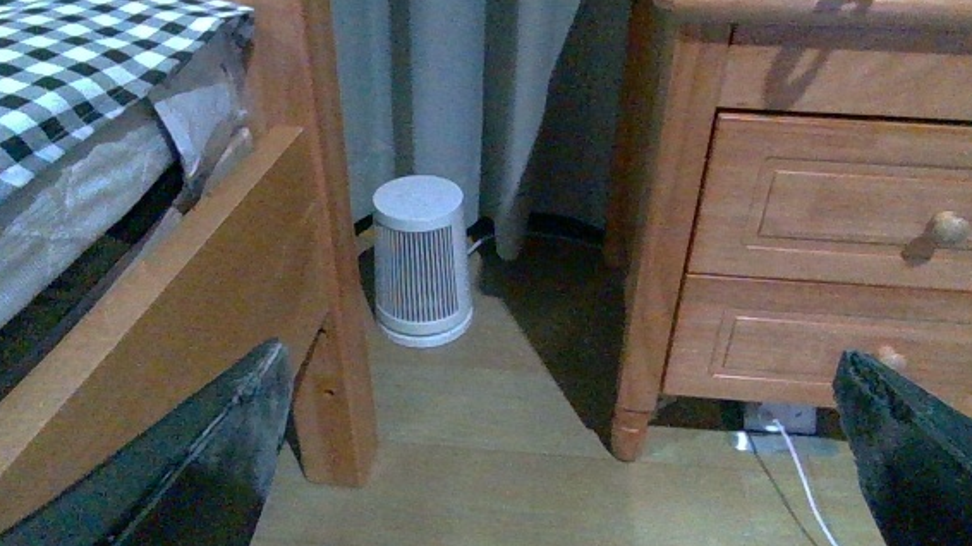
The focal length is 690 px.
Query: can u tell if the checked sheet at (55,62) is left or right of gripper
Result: Left
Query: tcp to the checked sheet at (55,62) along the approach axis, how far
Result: 22.4 cm
